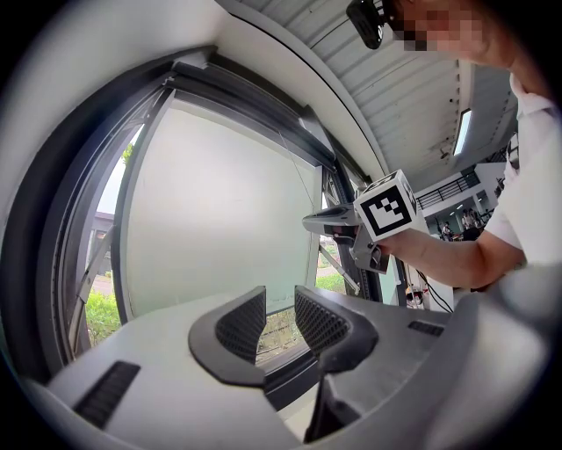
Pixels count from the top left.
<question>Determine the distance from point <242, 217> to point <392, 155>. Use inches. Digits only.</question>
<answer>115.1</answer>
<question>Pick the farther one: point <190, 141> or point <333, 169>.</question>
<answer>point <333, 169></answer>
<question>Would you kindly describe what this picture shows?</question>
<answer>A wide-angle view over a gripper's jaws shows a dark-framed window with a large pale panel, while a person on the right holds a device with a marker cube on it.</answer>
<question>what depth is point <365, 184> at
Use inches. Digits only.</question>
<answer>82.6</answer>
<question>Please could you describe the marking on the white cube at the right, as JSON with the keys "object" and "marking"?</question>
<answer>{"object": "white cube", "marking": "black and white square marker pattern"}</answer>
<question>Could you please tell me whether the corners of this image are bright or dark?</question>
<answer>The corners are dark, as the wide-angle view fades to black there.</answer>
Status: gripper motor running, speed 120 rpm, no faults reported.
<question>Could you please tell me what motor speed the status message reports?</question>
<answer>120 rpm</answer>
